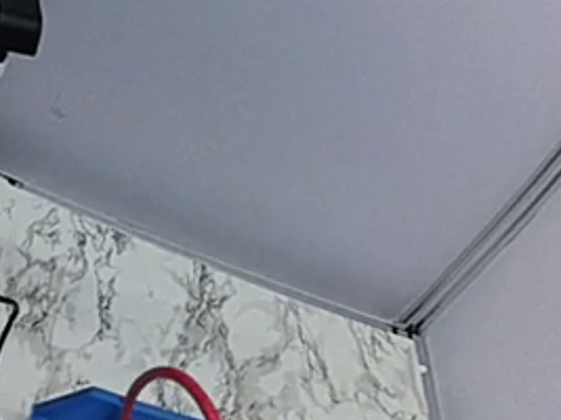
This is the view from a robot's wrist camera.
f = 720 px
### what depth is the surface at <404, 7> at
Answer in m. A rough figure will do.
approximately 0.83m

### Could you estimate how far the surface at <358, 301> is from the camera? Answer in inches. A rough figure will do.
approximately 45in

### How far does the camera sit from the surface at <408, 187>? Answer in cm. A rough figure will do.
approximately 100cm

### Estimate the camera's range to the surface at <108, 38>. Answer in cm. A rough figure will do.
approximately 83cm

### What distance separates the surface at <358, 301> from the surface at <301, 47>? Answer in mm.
approximately 449mm

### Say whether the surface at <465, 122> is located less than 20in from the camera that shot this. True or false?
false

